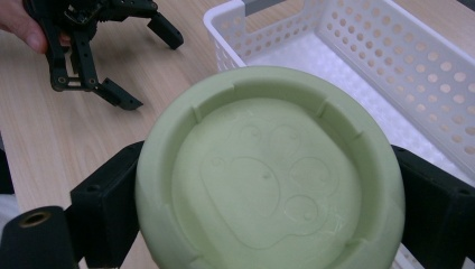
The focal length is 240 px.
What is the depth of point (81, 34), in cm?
21.2
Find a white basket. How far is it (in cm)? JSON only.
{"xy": [356, 42], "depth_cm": 27.8}
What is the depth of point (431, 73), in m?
0.23
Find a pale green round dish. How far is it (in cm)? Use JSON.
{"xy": [269, 193], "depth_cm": 7.5}
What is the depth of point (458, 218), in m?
0.06
